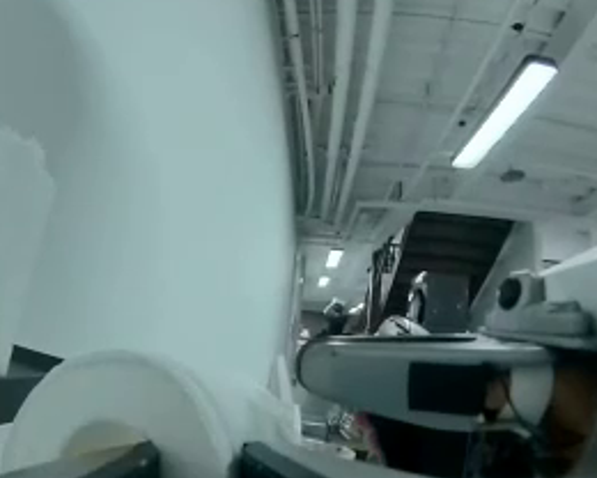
Tell me how far into the scene the spot at pixel 400,102 sits, measured from the camera.
[A] 263 centimeters
[B] 559 centimeters
[C] 58 centimeters
[D] 123 centimeters
A
Along the viewing direction, how far away is the spot at pixel 12,251?
[A] 21 centimeters
[B] 11 centimeters
[C] 6 centimeters
[D] 3 centimeters
B
Which is closer to where the photo was taken from, the spot at pixel 485,384 or the spot at pixel 120,465?
[A] the spot at pixel 485,384
[B] the spot at pixel 120,465
B
Which is the more faraway one, the spot at pixel 251,113 or the spot at pixel 106,357?
[A] the spot at pixel 251,113
[B] the spot at pixel 106,357
A
